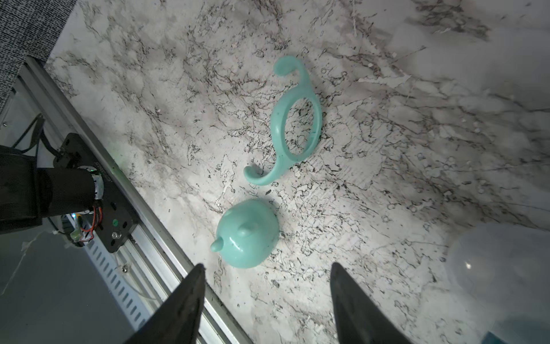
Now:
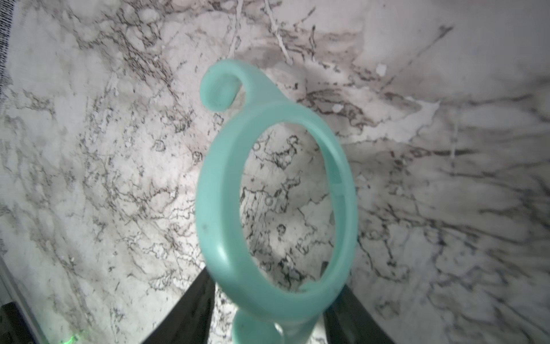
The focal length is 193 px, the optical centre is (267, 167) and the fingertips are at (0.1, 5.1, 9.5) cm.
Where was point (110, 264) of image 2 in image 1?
[196, 117]
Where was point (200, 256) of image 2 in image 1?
[270, 121]
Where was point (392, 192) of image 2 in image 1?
[380, 107]
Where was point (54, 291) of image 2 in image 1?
[132, 130]
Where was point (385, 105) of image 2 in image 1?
[390, 70]
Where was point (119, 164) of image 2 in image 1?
[222, 56]
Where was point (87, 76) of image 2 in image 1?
out of view
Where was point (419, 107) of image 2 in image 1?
[403, 75]
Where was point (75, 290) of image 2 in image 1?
[156, 131]
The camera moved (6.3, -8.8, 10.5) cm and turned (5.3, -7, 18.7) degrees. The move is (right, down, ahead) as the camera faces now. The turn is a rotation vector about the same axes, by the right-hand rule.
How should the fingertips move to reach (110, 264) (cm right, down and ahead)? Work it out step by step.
In image 1: (196, 117)
Lens distortion: small, but non-square pixels can throw off triangulation
Estimated depth ≈ 16.9 cm
Right of the camera ≈ -13.8 cm
Down from the camera ≈ 8.0 cm
From the fingertips = (right, down, depth) - fingertips = (-13.8, 8.0, 16.9) - (0.1, 5.1, 9.5) = (-13.9, 2.9, 7.4) cm
Would the fingertips close on that exact spot? no
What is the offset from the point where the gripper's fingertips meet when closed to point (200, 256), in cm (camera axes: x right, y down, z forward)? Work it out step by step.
In image 1: (270, 121)
Lens distortion: small, but non-square pixels can throw off triangulation
Estimated depth ≈ 12.8 cm
Right of the camera ≈ -4.5 cm
Down from the camera ≈ 5.5 cm
From the fingertips = (right, down, depth) - fingertips = (-4.5, 5.5, 12.8) - (0.1, 5.1, 9.5) = (-4.6, 0.4, 3.3) cm
Would the fingertips close on that exact spot? no
